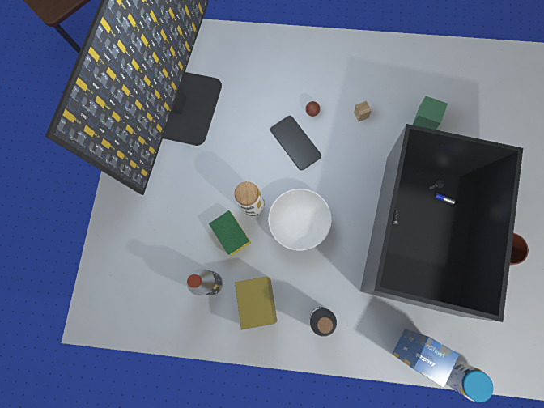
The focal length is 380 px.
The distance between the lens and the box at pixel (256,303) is 91 cm.
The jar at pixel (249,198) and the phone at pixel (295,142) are 25 cm apart.
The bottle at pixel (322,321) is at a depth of 76 cm.
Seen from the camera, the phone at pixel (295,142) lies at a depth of 109 cm.
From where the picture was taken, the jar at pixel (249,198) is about 94 cm away.
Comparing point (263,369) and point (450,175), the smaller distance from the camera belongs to point (450,175).
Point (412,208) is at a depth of 102 cm.
